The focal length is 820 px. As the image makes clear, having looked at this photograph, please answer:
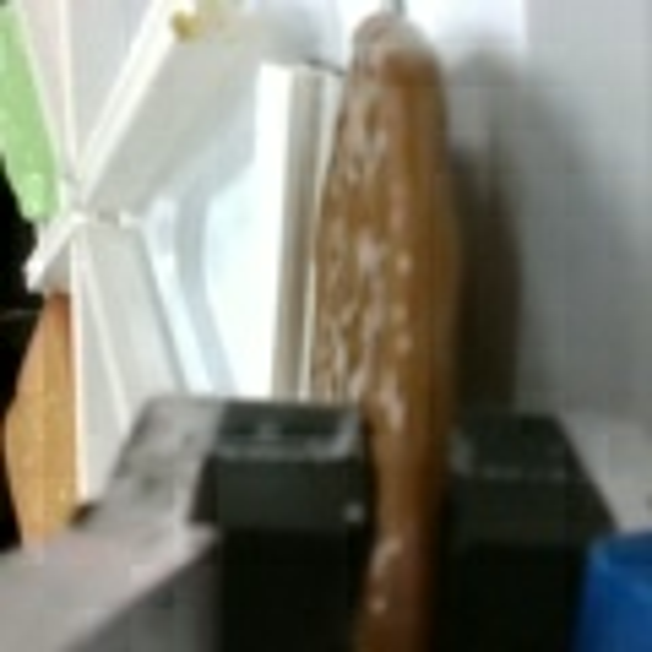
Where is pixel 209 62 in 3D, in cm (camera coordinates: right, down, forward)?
(-1.8, -3.6, 10.3)

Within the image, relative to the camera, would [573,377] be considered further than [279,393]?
No

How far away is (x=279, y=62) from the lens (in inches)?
4.05

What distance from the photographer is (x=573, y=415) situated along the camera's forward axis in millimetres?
69

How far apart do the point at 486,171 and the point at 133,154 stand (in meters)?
0.079

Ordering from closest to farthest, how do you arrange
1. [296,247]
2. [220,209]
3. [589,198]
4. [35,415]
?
[589,198] < [296,247] < [220,209] < [35,415]

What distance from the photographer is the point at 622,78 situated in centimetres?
5.8

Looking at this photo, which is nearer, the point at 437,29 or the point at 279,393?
the point at 437,29

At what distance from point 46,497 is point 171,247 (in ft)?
0.431

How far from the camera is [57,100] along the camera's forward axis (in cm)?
18.5

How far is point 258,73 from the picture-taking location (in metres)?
0.107

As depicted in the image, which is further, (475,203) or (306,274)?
(306,274)

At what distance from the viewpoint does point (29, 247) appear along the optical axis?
632 mm

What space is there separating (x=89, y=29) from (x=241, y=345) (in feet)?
0.231

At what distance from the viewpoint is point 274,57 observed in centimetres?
10.3

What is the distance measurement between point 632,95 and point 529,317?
0.068 ft

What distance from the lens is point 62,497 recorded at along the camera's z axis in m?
0.240

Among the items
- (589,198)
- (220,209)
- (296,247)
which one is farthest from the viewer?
(220,209)

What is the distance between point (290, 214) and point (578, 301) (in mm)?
46

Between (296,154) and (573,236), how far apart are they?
45 mm

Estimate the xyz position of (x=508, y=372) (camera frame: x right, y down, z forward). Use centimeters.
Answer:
(1.4, 0.2, 7.6)

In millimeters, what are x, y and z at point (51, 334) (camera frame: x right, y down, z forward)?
(-89, -5, 245)

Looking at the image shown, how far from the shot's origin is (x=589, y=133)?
0.198 ft
